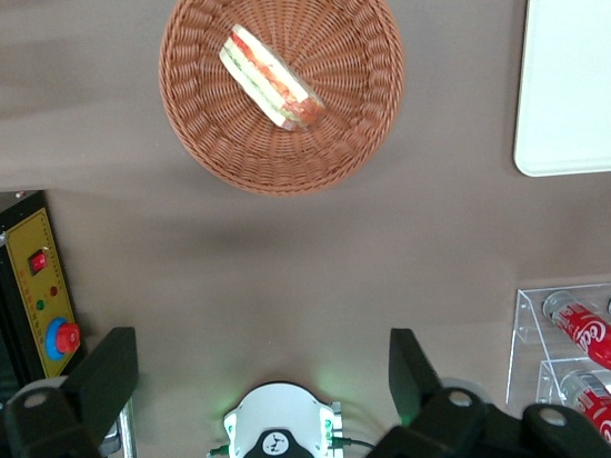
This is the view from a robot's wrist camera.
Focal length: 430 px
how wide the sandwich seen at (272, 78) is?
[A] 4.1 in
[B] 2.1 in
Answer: B
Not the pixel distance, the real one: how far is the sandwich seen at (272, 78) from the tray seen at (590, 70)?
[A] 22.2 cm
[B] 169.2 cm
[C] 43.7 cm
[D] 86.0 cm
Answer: C
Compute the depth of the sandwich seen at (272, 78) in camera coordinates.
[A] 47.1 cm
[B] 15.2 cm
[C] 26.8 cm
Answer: A
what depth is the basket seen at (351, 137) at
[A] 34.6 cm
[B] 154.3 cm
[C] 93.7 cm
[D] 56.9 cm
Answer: D
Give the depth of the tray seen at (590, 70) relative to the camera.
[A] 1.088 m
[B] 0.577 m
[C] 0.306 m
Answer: B
